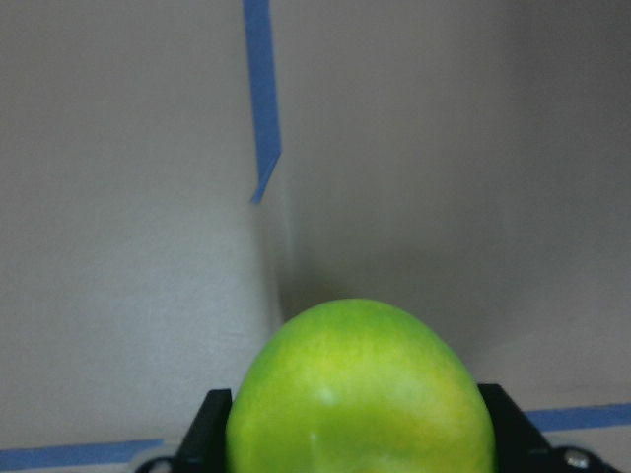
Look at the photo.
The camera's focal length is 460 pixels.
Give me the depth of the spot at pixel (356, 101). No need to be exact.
Looking through the camera, the spot at pixel (356, 101) is about 17cm away.
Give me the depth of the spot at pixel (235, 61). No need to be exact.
Looking through the camera, the spot at pixel (235, 61) is about 17cm away.
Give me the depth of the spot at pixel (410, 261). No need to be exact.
Looking through the camera, the spot at pixel (410, 261) is about 18cm away.
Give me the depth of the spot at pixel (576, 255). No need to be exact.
Looking through the camera, the spot at pixel (576, 255) is about 17cm away.
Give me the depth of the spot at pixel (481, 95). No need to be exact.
Looking through the camera, the spot at pixel (481, 95) is about 17cm away.
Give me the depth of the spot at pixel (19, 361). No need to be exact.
Looking through the camera, the spot at pixel (19, 361) is about 19cm away.
